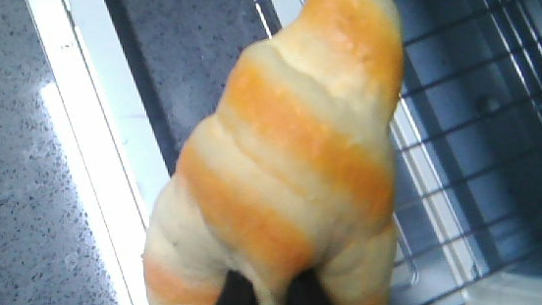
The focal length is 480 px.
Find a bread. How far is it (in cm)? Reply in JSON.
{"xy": [279, 190], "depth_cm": 10.0}
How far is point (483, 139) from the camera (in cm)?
27.3
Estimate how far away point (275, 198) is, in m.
0.10
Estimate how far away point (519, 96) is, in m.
0.28
